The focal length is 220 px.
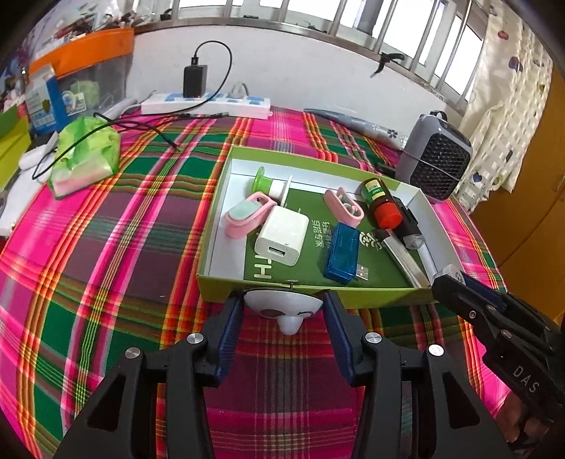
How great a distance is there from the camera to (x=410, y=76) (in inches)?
17.16

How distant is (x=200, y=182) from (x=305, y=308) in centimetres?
16.7

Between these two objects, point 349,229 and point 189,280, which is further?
point 349,229

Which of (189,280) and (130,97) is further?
(130,97)

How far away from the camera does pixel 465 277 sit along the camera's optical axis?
0.12m

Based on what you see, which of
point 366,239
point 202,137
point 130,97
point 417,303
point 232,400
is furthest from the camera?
point 130,97

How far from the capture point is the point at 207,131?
284mm

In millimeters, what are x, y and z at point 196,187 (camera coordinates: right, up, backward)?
(-84, 53, -201)

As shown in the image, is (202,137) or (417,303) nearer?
(417,303)

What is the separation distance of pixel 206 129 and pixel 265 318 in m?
0.29

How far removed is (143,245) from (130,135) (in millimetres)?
230

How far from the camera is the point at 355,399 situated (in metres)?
0.11

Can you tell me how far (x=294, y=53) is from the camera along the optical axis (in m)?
0.41

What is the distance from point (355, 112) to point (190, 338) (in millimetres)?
681

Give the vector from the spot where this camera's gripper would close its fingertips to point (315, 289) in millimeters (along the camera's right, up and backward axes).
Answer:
(19, 7, 11)

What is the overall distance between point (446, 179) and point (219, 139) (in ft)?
1.11

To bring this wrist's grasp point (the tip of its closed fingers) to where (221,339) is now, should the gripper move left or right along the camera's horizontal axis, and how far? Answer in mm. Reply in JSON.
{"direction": "left", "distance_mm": 24}

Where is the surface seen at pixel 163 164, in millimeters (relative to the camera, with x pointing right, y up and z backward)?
(-138, 88, -217)

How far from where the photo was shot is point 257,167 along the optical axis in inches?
8.55

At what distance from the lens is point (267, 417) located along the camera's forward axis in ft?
0.32

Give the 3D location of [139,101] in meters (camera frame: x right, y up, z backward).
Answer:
(-0.403, 0.393, -0.424)

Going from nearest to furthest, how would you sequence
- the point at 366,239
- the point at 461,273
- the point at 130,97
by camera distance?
the point at 461,273
the point at 366,239
the point at 130,97

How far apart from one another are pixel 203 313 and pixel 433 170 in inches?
13.17

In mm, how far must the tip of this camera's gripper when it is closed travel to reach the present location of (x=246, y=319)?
29

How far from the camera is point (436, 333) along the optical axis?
15.2cm

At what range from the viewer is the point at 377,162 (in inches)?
13.21

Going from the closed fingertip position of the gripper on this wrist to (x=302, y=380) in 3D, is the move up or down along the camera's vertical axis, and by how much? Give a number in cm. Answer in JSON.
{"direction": "down", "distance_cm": 5.3}
